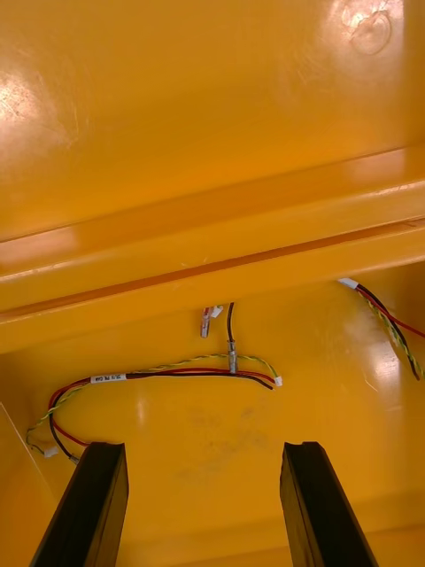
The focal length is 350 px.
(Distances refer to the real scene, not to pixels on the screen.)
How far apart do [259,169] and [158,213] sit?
60mm

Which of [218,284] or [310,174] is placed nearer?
[218,284]

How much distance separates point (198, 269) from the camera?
0.457ft

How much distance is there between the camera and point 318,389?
0.782ft

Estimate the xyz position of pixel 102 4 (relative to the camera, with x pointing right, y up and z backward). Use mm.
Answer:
(-47, 127, -158)

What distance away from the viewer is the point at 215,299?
0.143 m

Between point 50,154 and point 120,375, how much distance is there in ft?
0.448

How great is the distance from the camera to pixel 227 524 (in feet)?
0.938

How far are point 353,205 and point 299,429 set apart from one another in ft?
0.592

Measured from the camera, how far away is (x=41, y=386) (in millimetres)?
231

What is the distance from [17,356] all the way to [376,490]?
11.38 inches

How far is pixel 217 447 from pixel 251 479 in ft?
0.142

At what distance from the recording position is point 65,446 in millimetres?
249

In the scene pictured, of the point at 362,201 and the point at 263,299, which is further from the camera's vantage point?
the point at 263,299

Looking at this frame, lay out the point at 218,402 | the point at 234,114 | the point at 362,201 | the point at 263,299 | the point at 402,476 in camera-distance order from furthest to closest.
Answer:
1. the point at 402,476
2. the point at 218,402
3. the point at 263,299
4. the point at 234,114
5. the point at 362,201

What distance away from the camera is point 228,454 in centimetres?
25.8

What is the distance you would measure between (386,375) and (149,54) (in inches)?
9.41

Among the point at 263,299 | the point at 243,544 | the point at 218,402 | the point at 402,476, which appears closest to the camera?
the point at 263,299

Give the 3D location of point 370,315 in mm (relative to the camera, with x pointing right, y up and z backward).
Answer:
(104, -21, -219)

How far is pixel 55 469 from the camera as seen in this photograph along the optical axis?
10.13 inches

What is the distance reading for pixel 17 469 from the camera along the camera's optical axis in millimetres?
240

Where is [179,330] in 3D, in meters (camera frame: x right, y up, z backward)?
(-0.016, -0.029, -0.219)

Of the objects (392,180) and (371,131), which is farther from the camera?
(371,131)
